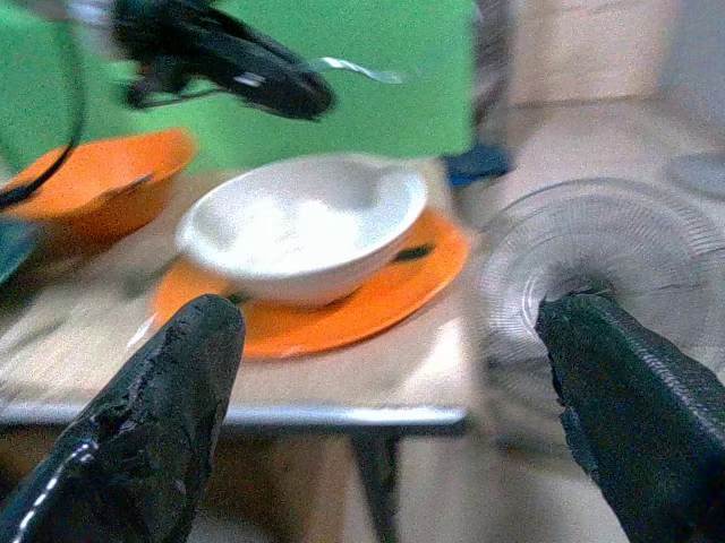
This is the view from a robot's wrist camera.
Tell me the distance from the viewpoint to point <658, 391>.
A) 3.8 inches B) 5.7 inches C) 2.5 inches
C
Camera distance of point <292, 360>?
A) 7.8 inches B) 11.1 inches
B
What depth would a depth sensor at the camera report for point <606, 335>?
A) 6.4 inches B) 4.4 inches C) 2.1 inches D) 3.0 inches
D
